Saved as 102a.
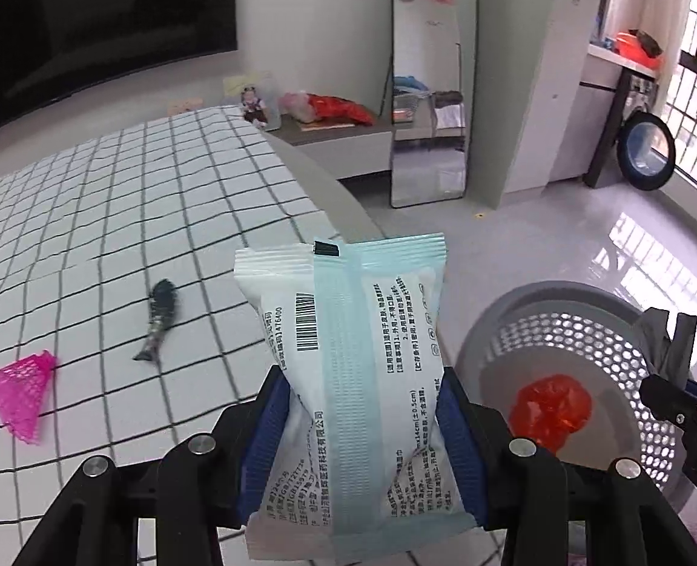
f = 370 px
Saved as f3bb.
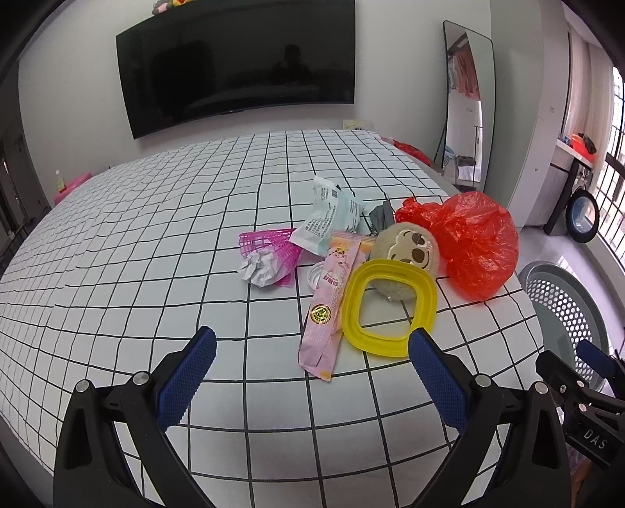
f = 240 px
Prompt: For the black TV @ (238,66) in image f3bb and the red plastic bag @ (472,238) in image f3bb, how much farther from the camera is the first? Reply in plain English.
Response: Compared with the red plastic bag @ (472,238) in image f3bb, the black TV @ (238,66) in image f3bb is farther from the lens by 741 millimetres.

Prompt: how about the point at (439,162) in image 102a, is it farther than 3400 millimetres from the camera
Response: No

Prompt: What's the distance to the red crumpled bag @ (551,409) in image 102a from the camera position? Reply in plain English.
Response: The distance between the camera and the red crumpled bag @ (551,409) in image 102a comes out to 368 millimetres.

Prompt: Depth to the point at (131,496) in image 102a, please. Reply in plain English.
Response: The distance from the camera to the point at (131,496) in image 102a is 60 millimetres.

